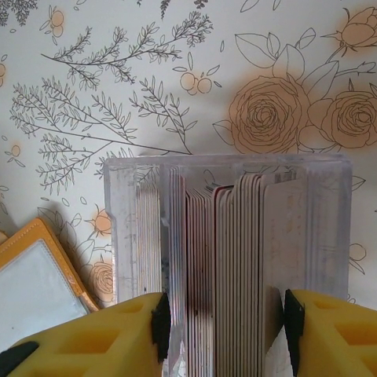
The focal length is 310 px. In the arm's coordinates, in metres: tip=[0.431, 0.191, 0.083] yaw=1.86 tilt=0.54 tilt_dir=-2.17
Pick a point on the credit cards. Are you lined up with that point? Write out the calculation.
Credit cards: pixel (229, 259)
Where the gripper would land: (227, 305)
Gap right in the picture ≈ 0.001 m
Gap up in the picture ≈ 0.014 m
Picture right, in the arm's axes = (cos(yaw), sin(yaw)) = (cos(1.86), sin(1.86)) = (-0.285, 0.958)
Picture up, in the arm's axes = (-sin(yaw), cos(yaw)) = (-0.958, -0.285)
Move = gap right · picture right + gap up · picture up = 0.001 · (-0.285, 0.958) + 0.014 · (-0.958, -0.285) = (-0.014, -0.003) m
New position = tip + move = (0.431, 0.191) + (-0.014, -0.003) = (0.417, 0.188) m
Distance to move = √((-0.014)² + (-0.003)²) = 0.014 m
Lined up (within 0.02 m)? 0.014 < 0.02, so yes
